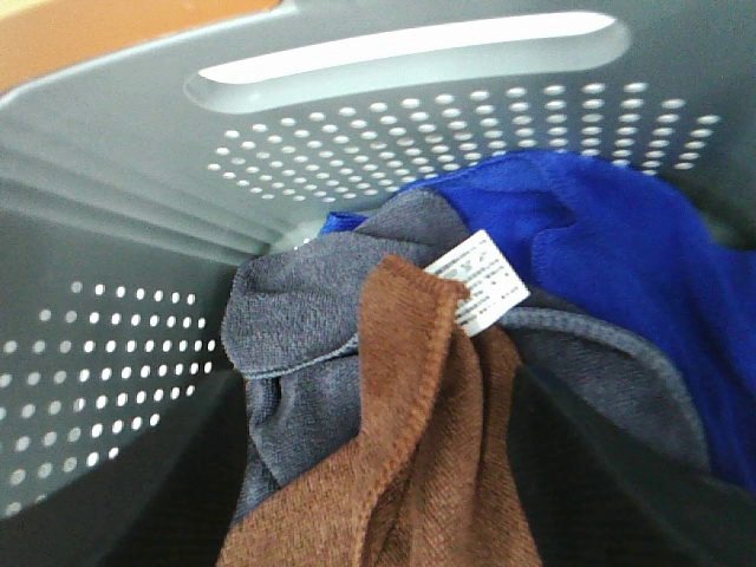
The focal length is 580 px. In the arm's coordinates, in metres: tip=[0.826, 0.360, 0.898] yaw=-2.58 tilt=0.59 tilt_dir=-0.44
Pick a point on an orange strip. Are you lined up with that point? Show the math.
Orange strip: at (49, 36)
Where the gripper would land: (415, 395)
Offset right in the image ≈ -0.072 m
Offset up in the image ≈ 0.082 m
Image right, in the arm's axes = (cos(yaw), sin(yaw)) = (cos(-2.58), sin(-2.58)) = (-0.846, -0.533)
Image up, in the arm's axes = (-sin(yaw), cos(yaw)) = (0.533, -0.846)
Move = offset right * image right + offset up * image up = -0.072 * (-0.846, -0.533) + 0.082 * (0.533, -0.846) = (0.105, -0.031) m
Goal = tip + move = (0.826, 0.360) + (0.105, -0.031) = (0.931, 0.329) m
Length of the move = sqrt(0.105^2 + (-0.031)^2) = 0.109 m
Lined up (within 0.02 m)? 0.109 >= 0.02, so no
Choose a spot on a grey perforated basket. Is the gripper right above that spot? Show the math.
Grey perforated basket: at (154, 171)
Where the gripper would land: (415, 395)
Offset right in the image ≈ -0.100 m
Offset up in the image ≈ 0.071 m
Image right, in the arm's axes = (cos(yaw), sin(yaw)) = (cos(-2.58), sin(-2.58)) = (-0.846, -0.533)
Image up, in the arm's axes = (-sin(yaw), cos(yaw)) = (0.533, -0.846)
Move = offset right * image right + offset up * image up = -0.100 * (-0.846, -0.533) + 0.071 * (0.533, -0.846) = (0.122, -0.007) m
Goal = tip + move = (0.826, 0.360) + (0.122, -0.007) = (0.948, 0.353) m
Length of the move = sqrt(0.122^2 + (-0.007)^2) = 0.122 m
Lined up (within 0.02 m)? 0.122 >= 0.02, so no
